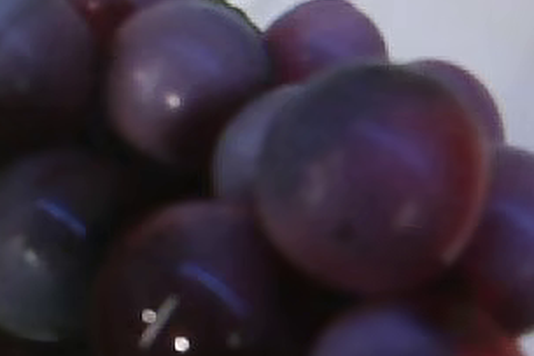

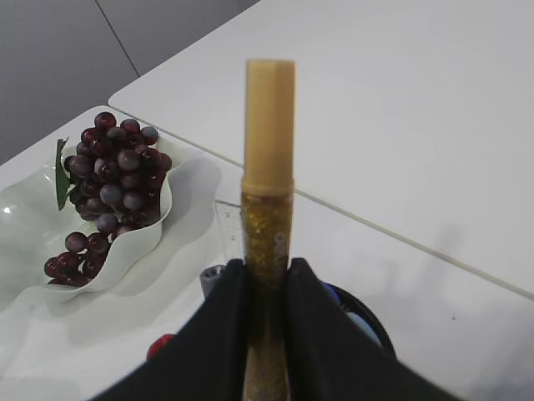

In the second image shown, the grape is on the left.
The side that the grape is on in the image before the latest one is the right.
